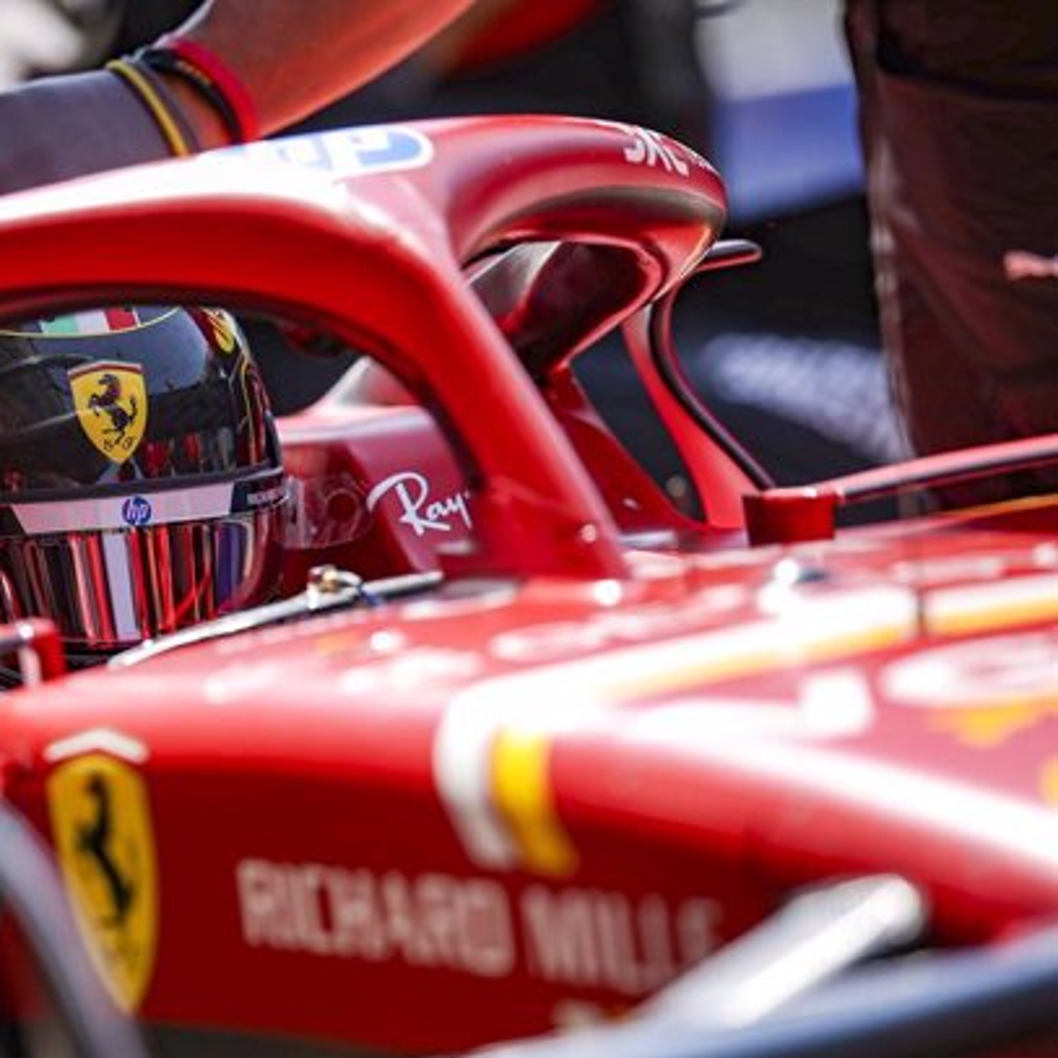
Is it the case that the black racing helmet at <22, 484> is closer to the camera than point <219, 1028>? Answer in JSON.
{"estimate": false}
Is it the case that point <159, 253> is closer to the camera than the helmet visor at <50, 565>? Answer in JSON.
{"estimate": true}
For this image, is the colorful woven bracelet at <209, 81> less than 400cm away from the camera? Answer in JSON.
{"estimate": true}
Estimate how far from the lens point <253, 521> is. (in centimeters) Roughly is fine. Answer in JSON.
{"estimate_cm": 220}
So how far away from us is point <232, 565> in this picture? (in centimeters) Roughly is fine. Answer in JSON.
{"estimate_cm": 218}
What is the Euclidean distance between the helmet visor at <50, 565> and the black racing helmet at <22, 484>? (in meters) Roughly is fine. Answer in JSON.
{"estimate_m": 0.05}
